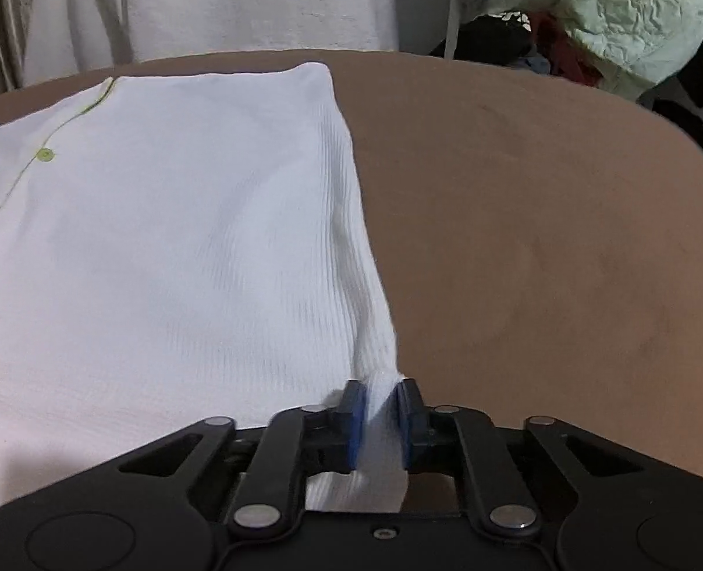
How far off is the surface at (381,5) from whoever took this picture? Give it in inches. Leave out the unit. 24.9
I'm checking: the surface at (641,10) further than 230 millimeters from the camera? yep
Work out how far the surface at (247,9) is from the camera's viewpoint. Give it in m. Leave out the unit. 0.636
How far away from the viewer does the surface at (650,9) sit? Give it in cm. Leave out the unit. 52.3
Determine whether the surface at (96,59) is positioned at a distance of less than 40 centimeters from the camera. nope
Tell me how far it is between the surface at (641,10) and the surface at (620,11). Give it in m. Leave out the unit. 0.043
